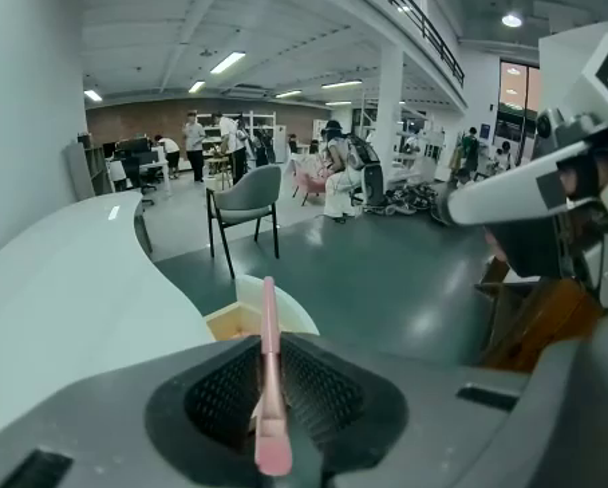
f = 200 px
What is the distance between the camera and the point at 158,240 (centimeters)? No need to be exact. 208 cm
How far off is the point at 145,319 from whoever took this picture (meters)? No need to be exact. 0.22 m
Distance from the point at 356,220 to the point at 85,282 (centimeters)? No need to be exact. 265 cm
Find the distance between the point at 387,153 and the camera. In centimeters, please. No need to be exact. 294 cm
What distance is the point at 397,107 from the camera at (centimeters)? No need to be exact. 261 cm
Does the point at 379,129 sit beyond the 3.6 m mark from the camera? Nope
